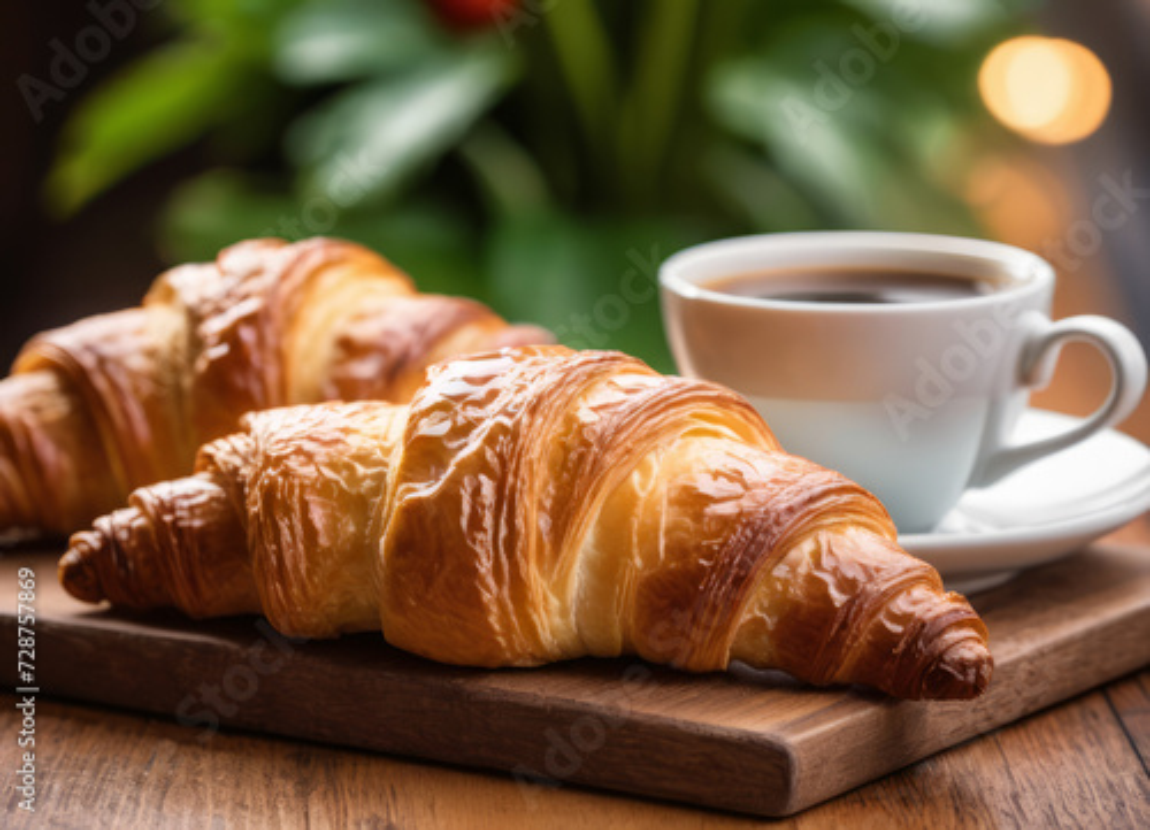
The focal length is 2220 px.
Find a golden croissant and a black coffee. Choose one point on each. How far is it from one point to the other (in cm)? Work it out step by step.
Golden croissant: at (543, 534), depth: about 39.5 cm
Black coffee: at (852, 286), depth: about 47.8 cm
Difference in the image plane: about 8.2 cm
Depth difference = 47.8 - 39.5 = 8.3 cm
Distance = sqrt(difference in the image plane^2 + depth difference^2) = sqrt(8.2^2 + 8.3^2) = 11.7 cm
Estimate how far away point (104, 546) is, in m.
0.422
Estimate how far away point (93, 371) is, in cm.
47.4
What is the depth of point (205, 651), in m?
0.415
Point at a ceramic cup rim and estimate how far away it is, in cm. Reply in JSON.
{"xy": [842, 244], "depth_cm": 48.6}
